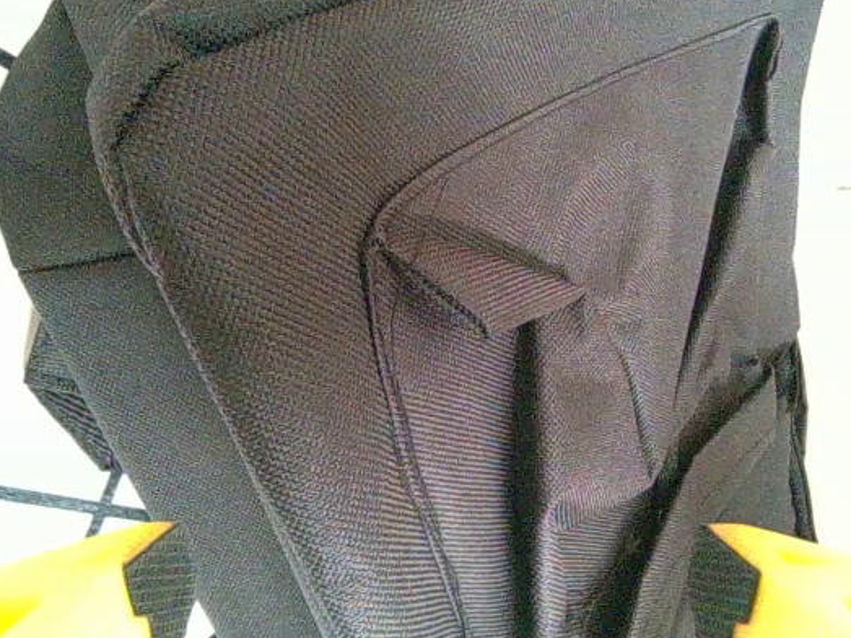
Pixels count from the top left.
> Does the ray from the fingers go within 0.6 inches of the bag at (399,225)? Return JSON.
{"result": false}
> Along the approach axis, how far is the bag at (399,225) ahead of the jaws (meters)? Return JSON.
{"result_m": 0.041}
